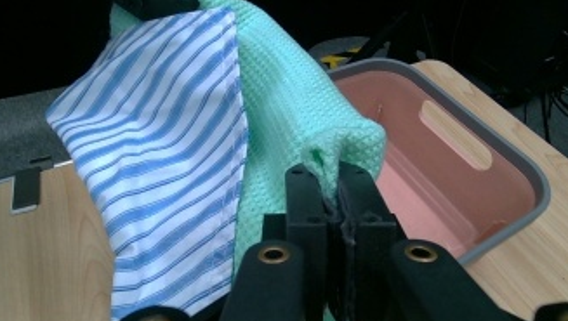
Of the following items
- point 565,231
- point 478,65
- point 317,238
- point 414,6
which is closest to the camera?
point 317,238

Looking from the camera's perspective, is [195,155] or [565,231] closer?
[195,155]

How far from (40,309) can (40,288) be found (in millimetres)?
17

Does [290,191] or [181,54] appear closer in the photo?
[290,191]

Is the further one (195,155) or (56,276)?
(56,276)

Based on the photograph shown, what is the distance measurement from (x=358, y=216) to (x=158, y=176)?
0.08 meters

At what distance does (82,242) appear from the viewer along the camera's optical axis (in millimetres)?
317

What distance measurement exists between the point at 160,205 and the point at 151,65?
0.174 feet

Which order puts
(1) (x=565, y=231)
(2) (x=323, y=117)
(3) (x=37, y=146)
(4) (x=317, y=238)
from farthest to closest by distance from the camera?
(3) (x=37, y=146) → (1) (x=565, y=231) → (2) (x=323, y=117) → (4) (x=317, y=238)

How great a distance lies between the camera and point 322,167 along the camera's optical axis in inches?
3.91

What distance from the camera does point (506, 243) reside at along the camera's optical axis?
0.33 m

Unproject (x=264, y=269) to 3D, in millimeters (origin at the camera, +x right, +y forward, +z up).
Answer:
(-3, 64, -19)

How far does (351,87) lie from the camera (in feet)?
1.19

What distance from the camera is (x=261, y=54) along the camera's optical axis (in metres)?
0.14

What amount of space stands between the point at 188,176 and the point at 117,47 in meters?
0.07

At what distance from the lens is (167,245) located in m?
0.11

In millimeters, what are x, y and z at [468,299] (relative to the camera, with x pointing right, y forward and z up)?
(28, 56, -21)

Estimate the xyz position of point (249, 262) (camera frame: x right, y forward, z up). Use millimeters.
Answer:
(-6, 66, -18)

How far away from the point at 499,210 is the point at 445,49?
50.81 inches

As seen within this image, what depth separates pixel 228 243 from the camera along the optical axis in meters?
0.10

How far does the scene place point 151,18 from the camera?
154 mm

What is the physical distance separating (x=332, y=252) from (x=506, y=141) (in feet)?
0.86

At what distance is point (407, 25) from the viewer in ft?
4.60
